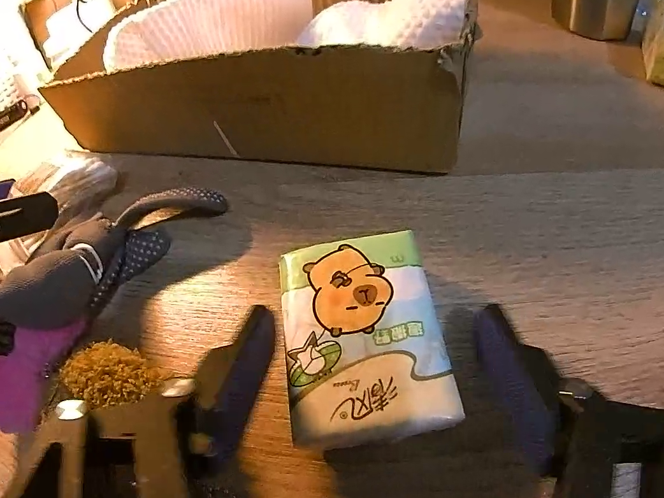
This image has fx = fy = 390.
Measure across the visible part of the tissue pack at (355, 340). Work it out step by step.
Real size ≈ 4.3 cm
Endpoints: (285, 351), (440, 329)
Size in the image = √((440 - 285)² + (351 - 329)²) = 157 px
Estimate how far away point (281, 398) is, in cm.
11.9
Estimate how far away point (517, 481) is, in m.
0.092
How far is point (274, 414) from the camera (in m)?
0.114
